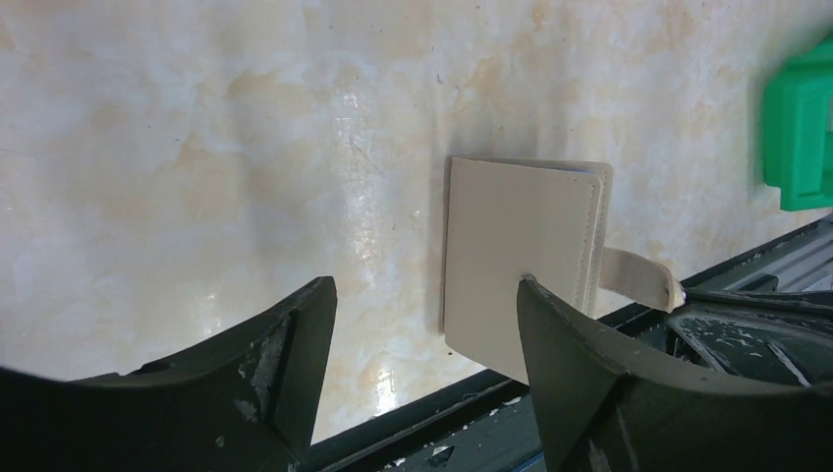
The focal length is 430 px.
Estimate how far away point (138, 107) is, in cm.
14.8
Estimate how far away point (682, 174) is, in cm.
33.6
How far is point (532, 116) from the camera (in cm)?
24.1
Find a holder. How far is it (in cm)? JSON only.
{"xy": [516, 257], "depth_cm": 20.1}
